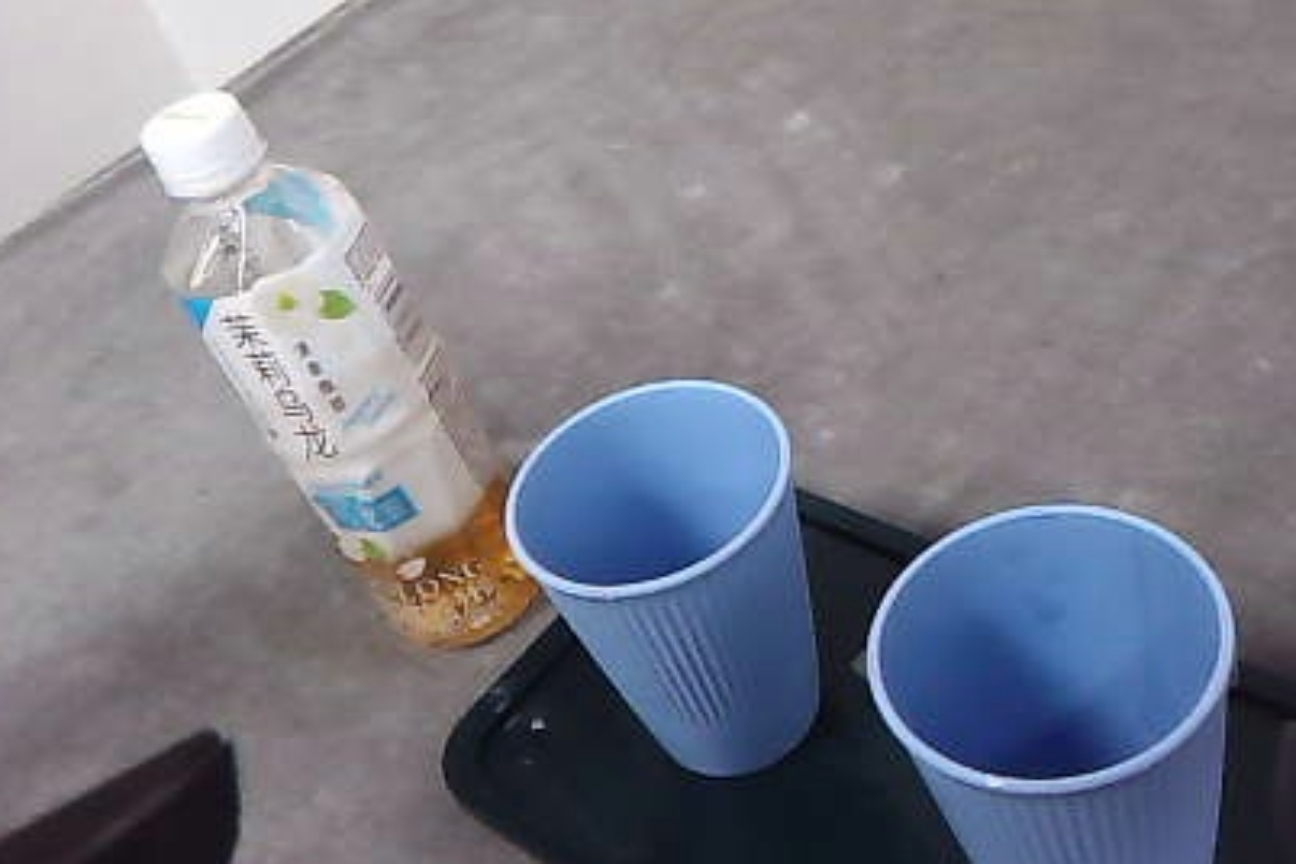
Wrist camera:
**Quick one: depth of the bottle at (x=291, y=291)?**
About 0.412 m.

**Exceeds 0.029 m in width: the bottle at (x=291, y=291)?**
Yes.

